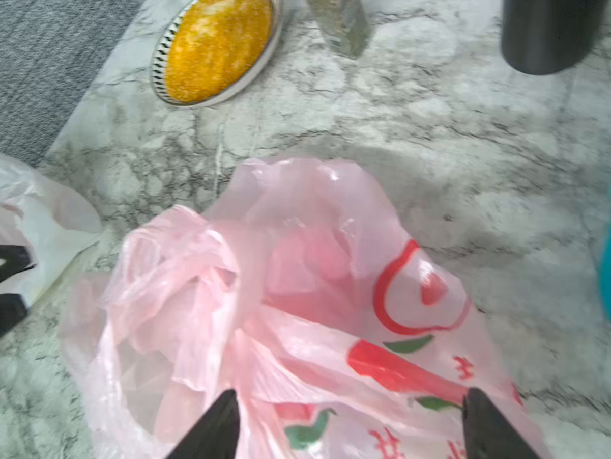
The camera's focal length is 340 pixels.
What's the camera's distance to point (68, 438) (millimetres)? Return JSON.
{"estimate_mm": 391}

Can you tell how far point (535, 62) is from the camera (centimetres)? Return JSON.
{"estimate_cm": 27.3}

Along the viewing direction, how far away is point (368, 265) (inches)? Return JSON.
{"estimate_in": 9.0}

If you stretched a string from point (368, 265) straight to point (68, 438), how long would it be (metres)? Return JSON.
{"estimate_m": 0.367}

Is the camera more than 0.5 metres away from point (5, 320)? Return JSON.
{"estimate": false}

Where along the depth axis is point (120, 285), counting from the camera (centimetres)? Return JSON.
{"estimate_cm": 23.3}

